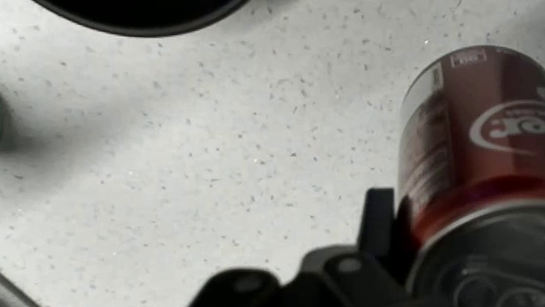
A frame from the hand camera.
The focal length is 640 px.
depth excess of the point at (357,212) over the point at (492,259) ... 231 millimetres
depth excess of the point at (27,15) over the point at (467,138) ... 178 millimetres
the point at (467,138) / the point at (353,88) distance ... 177 millimetres
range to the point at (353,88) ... 324 millimetres
